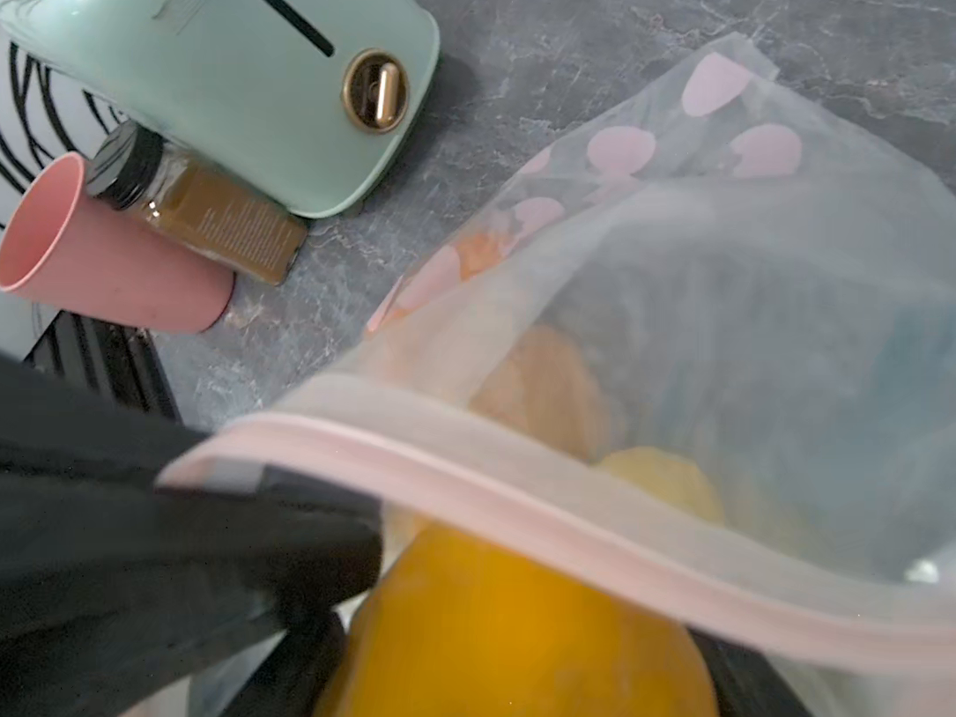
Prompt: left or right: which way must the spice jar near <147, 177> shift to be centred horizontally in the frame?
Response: Right.

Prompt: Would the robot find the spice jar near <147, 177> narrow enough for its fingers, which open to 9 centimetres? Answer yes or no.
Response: Yes.

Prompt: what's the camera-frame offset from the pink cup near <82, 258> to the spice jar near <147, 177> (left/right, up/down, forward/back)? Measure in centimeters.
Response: Right 3.9 centimetres / up 3.7 centimetres / back 0.9 centimetres.

